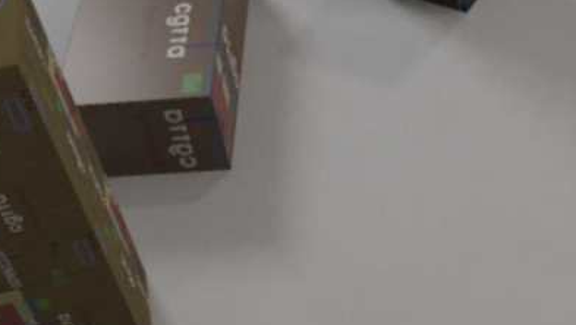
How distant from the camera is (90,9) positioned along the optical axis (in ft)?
2.155

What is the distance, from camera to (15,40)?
0.405 m

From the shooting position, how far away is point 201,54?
0.615 metres

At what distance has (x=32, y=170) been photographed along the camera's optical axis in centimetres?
43.5

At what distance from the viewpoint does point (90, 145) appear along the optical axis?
1.667 feet

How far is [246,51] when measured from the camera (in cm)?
70.4

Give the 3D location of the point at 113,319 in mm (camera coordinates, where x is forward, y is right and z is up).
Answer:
(514, -84, -76)

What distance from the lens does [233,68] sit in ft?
2.179

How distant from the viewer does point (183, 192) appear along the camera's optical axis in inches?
24.73

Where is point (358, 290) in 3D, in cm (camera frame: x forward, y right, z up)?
(56.2, 3.7, -6.8)

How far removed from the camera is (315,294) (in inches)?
22.22
